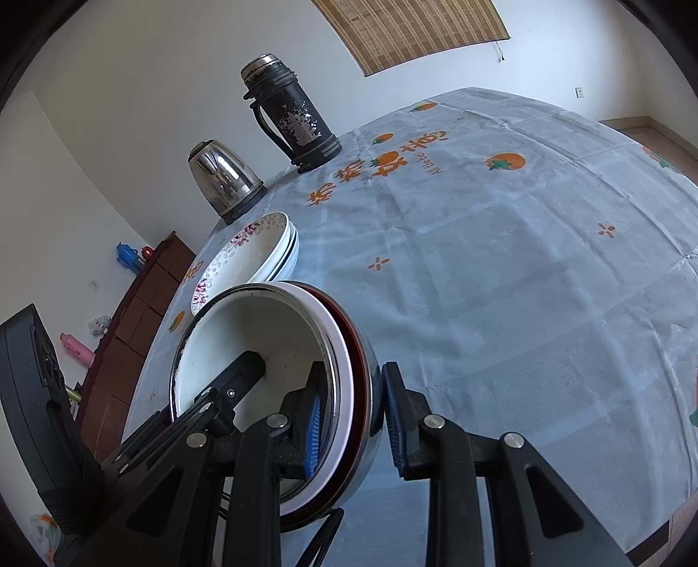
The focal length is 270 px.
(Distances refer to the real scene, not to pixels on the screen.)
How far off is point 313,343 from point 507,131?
431 millimetres

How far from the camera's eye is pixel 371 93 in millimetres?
1418

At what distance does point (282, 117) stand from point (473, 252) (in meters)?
0.560

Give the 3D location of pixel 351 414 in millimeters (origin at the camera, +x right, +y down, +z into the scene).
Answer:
(0, 39, 87)

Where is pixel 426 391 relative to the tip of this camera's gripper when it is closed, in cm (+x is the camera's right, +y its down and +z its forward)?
(4.6, 2.1, 2.8)

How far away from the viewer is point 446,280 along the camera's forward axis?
203mm

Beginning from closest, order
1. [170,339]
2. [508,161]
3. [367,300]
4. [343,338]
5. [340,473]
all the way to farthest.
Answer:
1. [340,473]
2. [343,338]
3. [367,300]
4. [508,161]
5. [170,339]

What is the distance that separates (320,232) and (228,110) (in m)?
1.862

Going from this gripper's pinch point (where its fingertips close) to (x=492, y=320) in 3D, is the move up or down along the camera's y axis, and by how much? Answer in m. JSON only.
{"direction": "up", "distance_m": 0.023}

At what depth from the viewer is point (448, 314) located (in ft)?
0.605

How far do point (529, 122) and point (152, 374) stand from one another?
798 mm

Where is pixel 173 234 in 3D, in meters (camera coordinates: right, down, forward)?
(-1.737, -0.639, 2.139)

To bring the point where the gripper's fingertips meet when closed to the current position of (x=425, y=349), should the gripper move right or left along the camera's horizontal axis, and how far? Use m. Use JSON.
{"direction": "right", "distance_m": 0.050}

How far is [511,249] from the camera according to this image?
0.188 metres

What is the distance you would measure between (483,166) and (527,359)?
0.256m

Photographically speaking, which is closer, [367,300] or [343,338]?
[343,338]

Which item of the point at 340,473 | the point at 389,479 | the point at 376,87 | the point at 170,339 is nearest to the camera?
the point at 340,473

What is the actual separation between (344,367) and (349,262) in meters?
0.196

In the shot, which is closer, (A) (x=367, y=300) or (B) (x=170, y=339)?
(A) (x=367, y=300)

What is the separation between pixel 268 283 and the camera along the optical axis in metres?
0.127

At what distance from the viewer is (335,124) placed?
1588mm

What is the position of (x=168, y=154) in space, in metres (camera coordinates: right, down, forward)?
(-1.514, -1.206, 1.586)

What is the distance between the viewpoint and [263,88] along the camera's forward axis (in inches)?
17.53

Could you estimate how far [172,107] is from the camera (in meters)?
1.296

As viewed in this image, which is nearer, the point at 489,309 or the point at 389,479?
the point at 389,479

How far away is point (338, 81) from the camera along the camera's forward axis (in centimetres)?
135.0

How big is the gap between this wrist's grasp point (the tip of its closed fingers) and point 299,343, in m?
0.034
